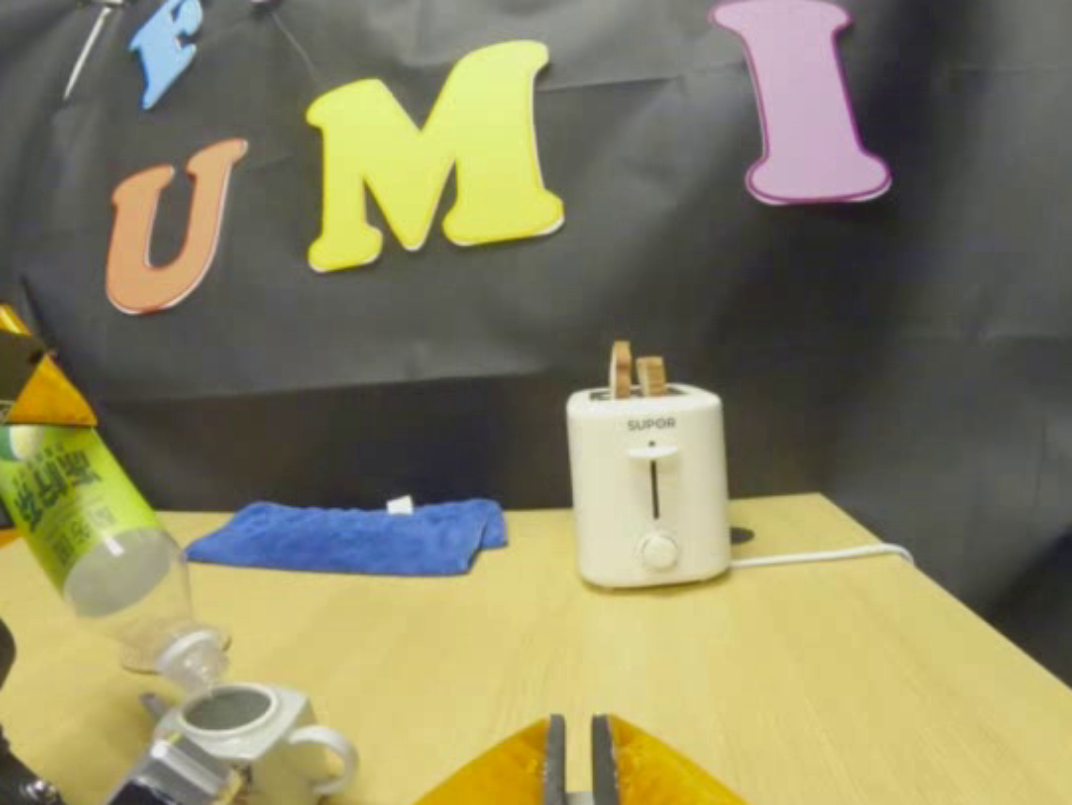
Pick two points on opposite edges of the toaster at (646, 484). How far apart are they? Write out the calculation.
Real span ≈ 11.8 cm
Opposite edges: (573, 489), (725, 479)
Span in pixels = √((725 − 573)² + (489 − 479)²) = 152 px
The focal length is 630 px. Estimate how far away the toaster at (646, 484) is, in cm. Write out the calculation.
Distance = focal length × real span / span in pixels = 630 × 11.8 / 152 = 48.9 cm
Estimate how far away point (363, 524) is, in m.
0.659
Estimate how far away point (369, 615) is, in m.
0.462
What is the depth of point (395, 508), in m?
0.755
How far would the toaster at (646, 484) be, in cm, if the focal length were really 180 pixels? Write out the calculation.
Distance = focal length × real span / span in pixels = 180 × 11.8 / 152 = 14.0 cm
